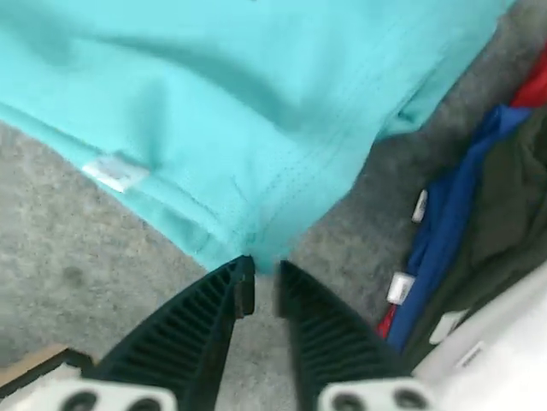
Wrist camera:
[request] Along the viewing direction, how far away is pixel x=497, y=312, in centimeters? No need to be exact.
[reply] 13 cm from the camera.
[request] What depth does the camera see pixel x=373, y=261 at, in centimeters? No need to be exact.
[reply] Roughly 19 cm from the viewpoint.
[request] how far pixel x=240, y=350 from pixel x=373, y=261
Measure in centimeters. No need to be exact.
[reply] 9 cm or so.
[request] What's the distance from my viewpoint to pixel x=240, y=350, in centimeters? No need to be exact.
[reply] About 21 cm.
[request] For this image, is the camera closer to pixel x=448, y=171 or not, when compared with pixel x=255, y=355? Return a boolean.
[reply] true
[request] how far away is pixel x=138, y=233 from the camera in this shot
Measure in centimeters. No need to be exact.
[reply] 18 cm from the camera.
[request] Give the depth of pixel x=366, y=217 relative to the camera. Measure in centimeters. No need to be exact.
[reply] About 18 cm.
